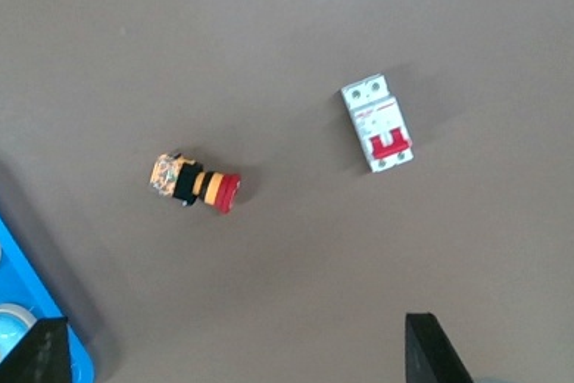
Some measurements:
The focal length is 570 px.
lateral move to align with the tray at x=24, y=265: 22 cm to the left.
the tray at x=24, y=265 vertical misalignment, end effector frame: 12 cm down.
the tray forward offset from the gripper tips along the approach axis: 36 cm.
